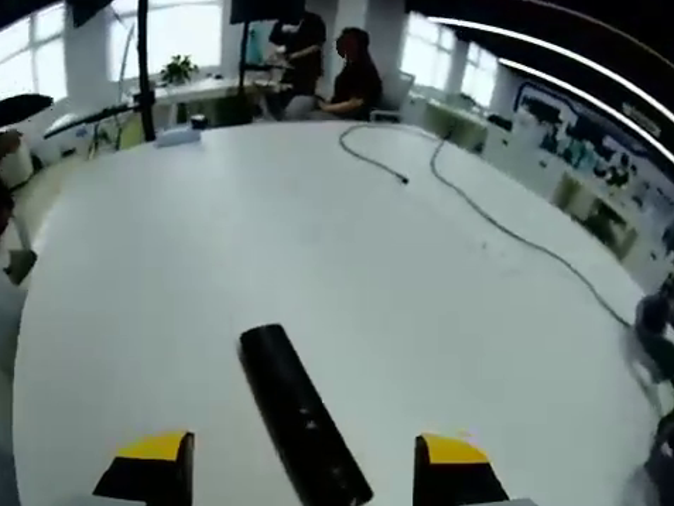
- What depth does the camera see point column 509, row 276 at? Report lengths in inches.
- 14.4 inches
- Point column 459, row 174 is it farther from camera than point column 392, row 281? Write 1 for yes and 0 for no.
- 1
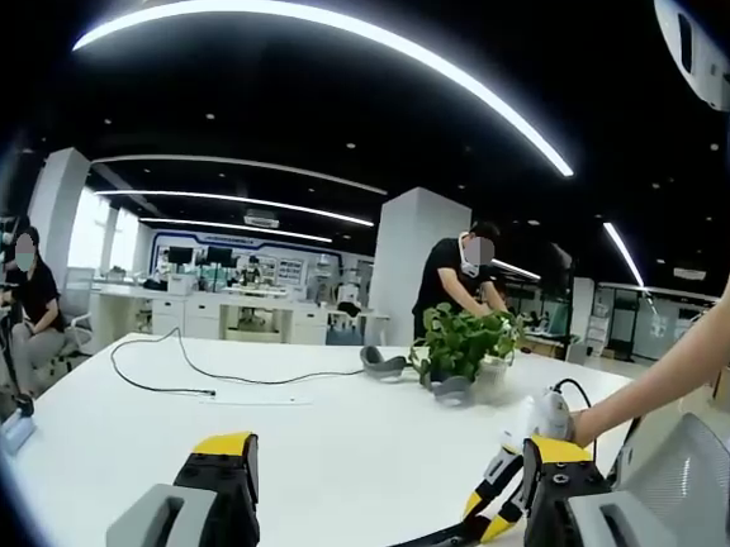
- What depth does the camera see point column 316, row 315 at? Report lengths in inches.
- 111.5 inches
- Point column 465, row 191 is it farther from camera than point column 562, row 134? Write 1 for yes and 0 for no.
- 1
